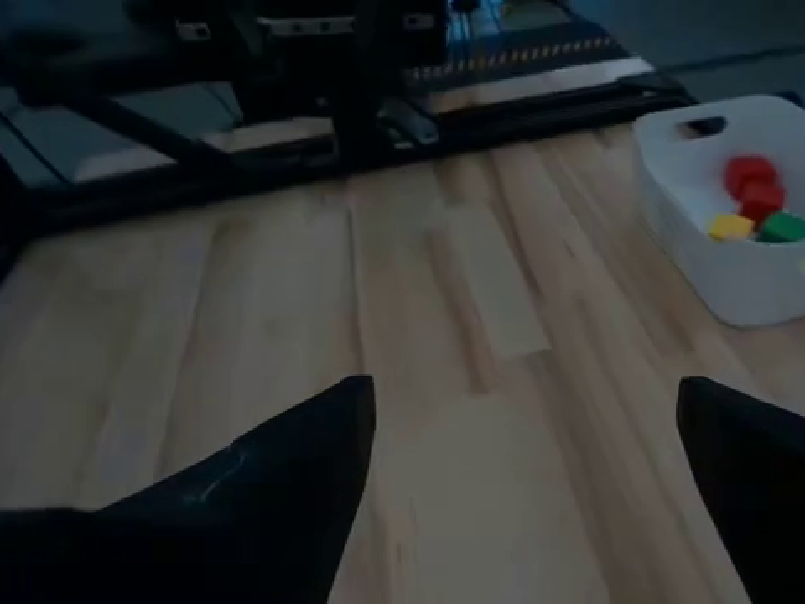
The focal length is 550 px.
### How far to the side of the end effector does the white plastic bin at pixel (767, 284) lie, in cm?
right: 17.6 cm

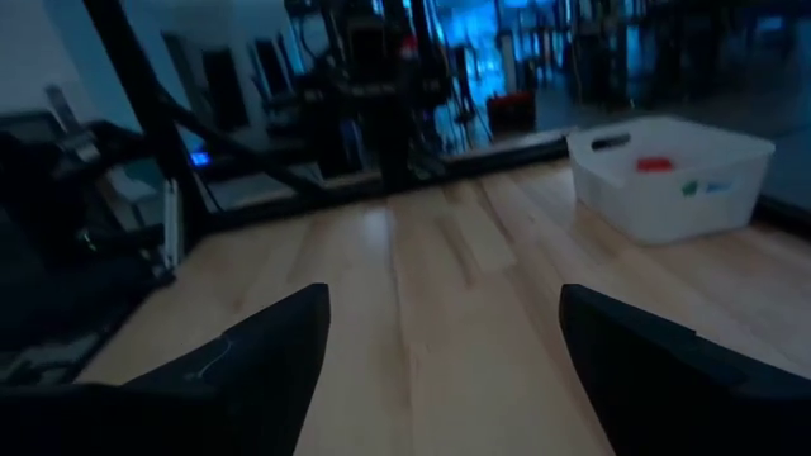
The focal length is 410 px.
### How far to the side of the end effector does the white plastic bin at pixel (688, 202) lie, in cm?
right: 26.1 cm

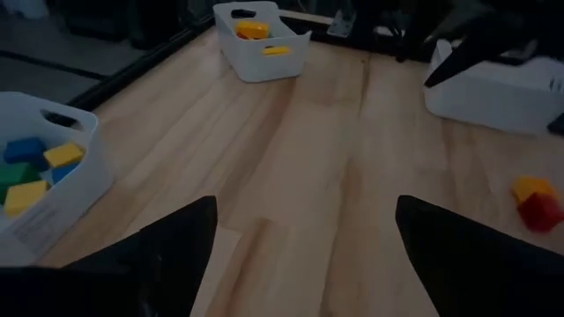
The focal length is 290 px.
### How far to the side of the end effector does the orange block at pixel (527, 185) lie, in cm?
right: 28.6 cm

